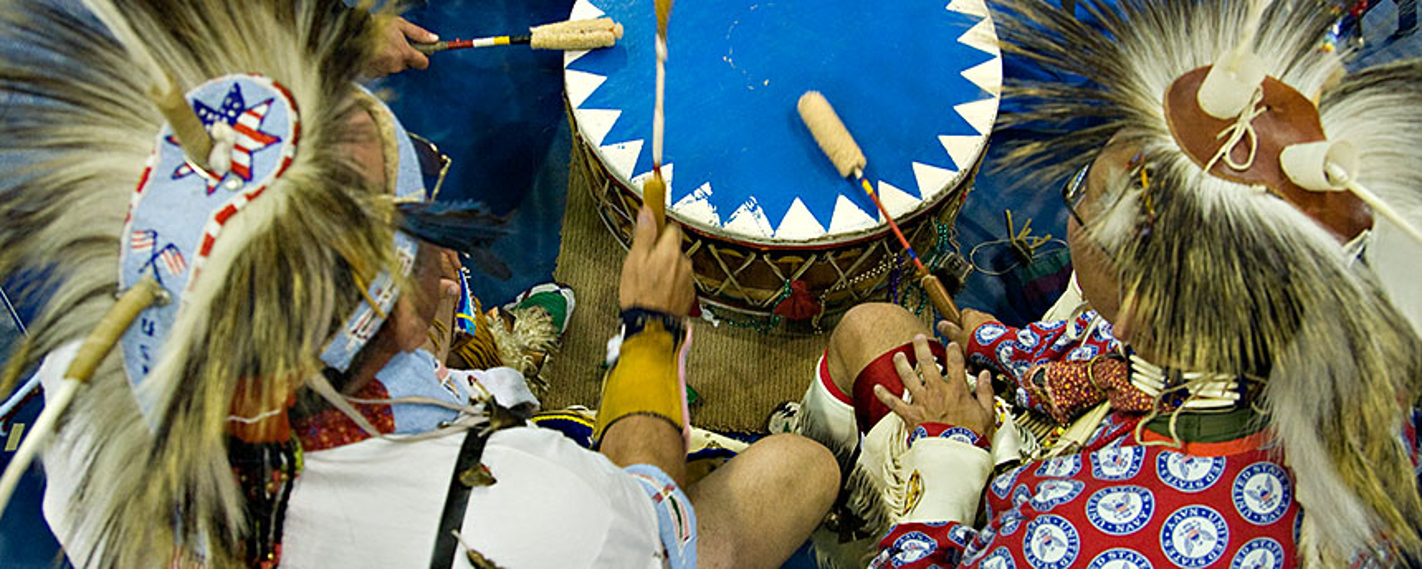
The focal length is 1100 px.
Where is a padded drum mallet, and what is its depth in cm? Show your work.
Location: (855, 166)
Endpoints: (806, 93), (958, 323)
Size in pixels = sqrt((958 - 806)^2 + (323 - 93)^2) = 276 px
Actual size: about 39.8 cm
Depth = focal length * actual size / size in pixels = 1100 * 39.8 / 276 = 158.6 cm
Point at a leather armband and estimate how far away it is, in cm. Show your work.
Location: (642, 379)
Endpoints: (601, 437), (665, 328)
Size in pixels = sqrt((665 - 601)^2 + (437 - 328)^2) = 126 px
Actual size: about 15.0 cm
Depth = focal length * actual size / size in pixels = 1100 * 15.0 / 126 = 131.0 cm
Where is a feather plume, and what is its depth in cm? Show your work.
Location: (458, 230)
Endpoints: (400, 204), (511, 272)
Size in pixels = sqrt((511 - 400)^2 + (272 - 204)^2) = 130 px
Actual size: about 12.0 cm
Depth = focal length * actual size / size in pixels = 1100 * 12.0 / 130 = 101.5 cm
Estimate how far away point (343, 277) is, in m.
0.962
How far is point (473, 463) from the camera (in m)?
1.059
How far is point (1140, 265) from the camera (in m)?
1.064
